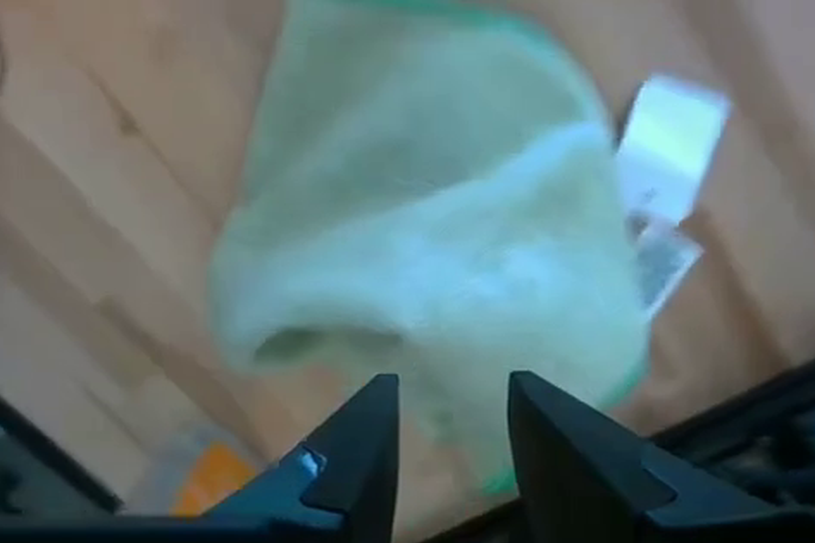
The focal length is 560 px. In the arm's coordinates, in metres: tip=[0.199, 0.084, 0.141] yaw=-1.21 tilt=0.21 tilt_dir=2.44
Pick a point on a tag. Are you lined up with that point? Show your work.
Tag: at (662, 147)
Going straight down, the gripper lands at: (492, 274)
Offset right in the image ≈ 0.061 m
Offset up in the image ≈ 0.024 m
Image right, in the arm's axes = (cos(yaw), sin(yaw)) = (cos(-1.21), sin(-1.21)) = (0.353, -0.936)
Image up, in the arm's axes = (-sin(yaw), cos(yaw)) = (0.936, 0.353)
Move = offset right · image right + offset up · image up = 0.061 · (0.353, -0.936) + 0.024 · (0.936, 0.353) = (0.044, -0.049) m
Goal = tip + move = (0.199, 0.084) + (0.044, -0.049) = (0.243, 0.035) m
Distance to move = √(0.044² + (-0.049)²) = 0.066 m
Lined up (within 0.02 m)? 0.066 ≥ 0.02, so no
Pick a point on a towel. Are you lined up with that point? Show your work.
Towel: at (435, 242)
Going straight down, the gripper lands at: (492, 274)
Offset right in the image ≈ -0.018 m
Offset up in the image ≈ 0.009 m
Image right, in the arm's axes = (cos(yaw), sin(yaw)) = (cos(-1.21), sin(-1.21)) = (0.353, -0.936)
Image up, in the arm's axes = (-sin(yaw), cos(yaw)) = (0.936, 0.353)
Move = offset right · image right + offset up · image up = -0.018 · (0.353, -0.936) + 0.009 · (0.936, 0.353) = (0.002, 0.020) m
Goal = tip + move = (0.199, 0.084) + (0.002, 0.020) = (0.201, 0.104) m
Distance to move = √(0.002² + 0.020²) = 0.02010 m
Lined up (within 0.02 m)? 0.02010 ≥ 0.02, so no
